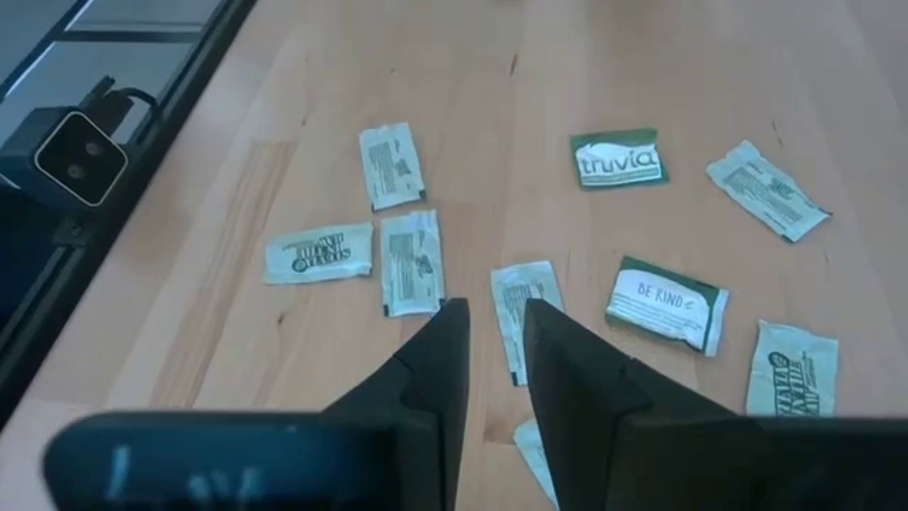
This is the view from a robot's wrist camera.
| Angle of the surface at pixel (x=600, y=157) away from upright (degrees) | 84° |
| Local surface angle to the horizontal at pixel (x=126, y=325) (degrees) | 0° |
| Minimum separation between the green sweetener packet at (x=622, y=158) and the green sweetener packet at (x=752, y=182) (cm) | 2cm |
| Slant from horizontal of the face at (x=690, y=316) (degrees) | 3° |
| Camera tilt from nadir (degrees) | 31° |
